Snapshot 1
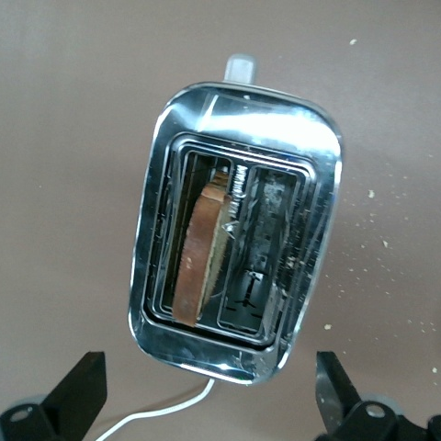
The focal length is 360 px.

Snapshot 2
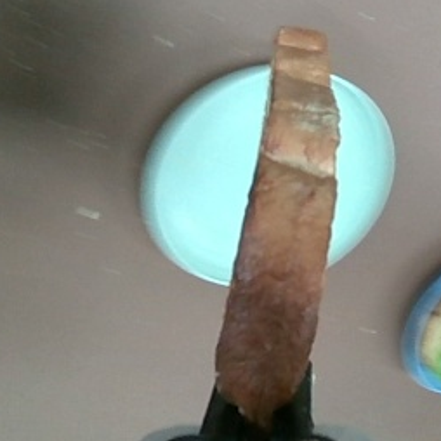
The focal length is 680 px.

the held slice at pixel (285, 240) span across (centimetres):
2
